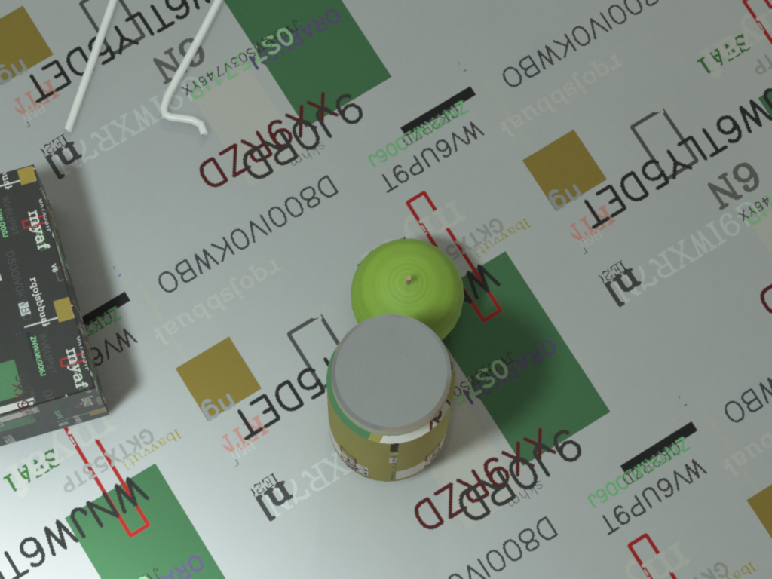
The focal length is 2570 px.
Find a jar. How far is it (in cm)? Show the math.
Position in the image: (389, 397)
Edge pixels: (327, 398), (452, 398)
Span in pixels = 452 - 327 = 125 px
Actual span: about 6.1 cm
Distance from the camera = focal length * actual span / span in pixels = 2570 * 6.1 / 125 = 125.4 cm
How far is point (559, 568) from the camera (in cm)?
135.1
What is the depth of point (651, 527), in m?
1.356
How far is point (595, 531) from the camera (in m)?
1.356
